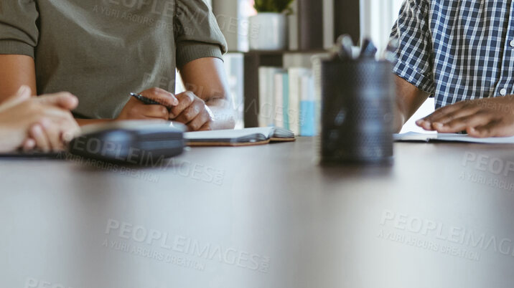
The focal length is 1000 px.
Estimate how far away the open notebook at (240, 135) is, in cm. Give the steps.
Edges: (185, 140), (293, 133)
True size ~ 15.9 cm
Size in pixels = sqrt((293 - 185)**2 + (140 - 133)**2) = 108 px
Depth = focal length * true size / size in pixels = 1000 * 15.9 / 108 = 147.2 cm
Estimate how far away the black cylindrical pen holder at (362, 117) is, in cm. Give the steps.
Edges: (358, 58), (358, 163)
True size ~ 11.2 cm
Size in pixels = 163 - 58 = 105 px
Depth = focal length * true size / size in pixels = 1000 * 11.2 / 105 = 106.7 cm
